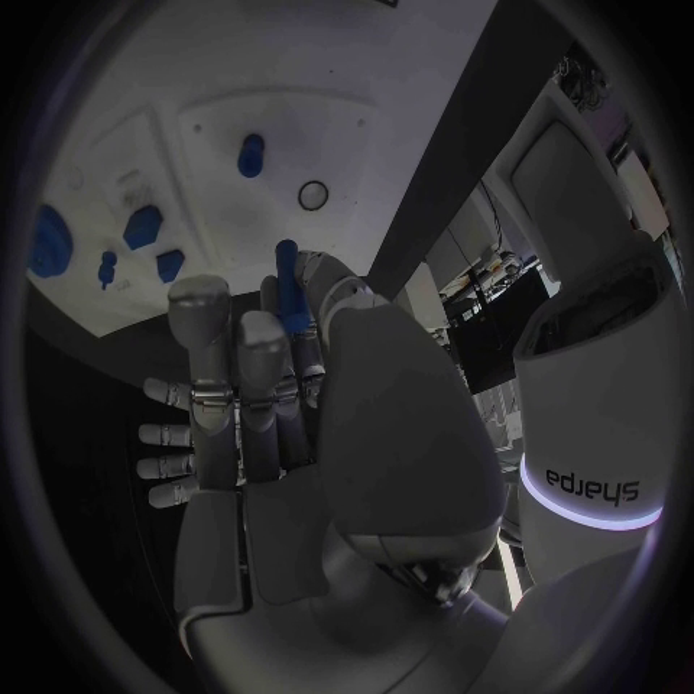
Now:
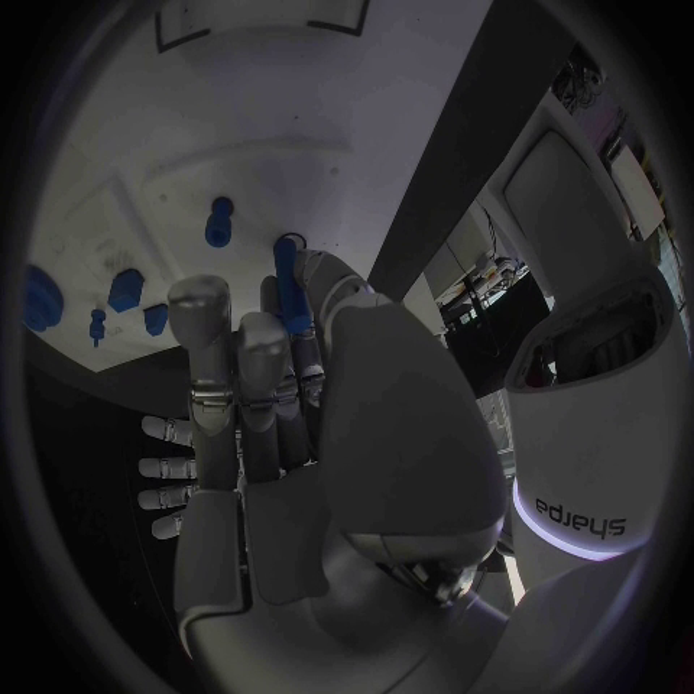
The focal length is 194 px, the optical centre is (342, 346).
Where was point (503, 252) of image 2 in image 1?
[508, 246]
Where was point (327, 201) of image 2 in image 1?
[351, 154]
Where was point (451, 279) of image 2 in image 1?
[456, 271]
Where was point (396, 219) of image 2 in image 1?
[412, 184]
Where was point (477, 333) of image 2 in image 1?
[481, 326]
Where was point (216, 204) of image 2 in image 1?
[248, 141]
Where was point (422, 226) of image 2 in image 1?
[436, 195]
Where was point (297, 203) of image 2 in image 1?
[324, 151]
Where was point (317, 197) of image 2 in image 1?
[343, 148]
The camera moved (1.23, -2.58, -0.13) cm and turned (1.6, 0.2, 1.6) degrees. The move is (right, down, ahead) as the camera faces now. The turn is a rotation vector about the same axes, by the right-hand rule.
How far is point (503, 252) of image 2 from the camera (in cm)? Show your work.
Same point in image 1: (508, 246)
Lens distortion: too large to triangulate
Estimated depth ≈ 72.7 cm
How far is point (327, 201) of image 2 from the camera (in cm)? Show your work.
Same point in image 1: (351, 154)
Lens distortion: too large to triangulate
Estimated depth ≈ 10.8 cm
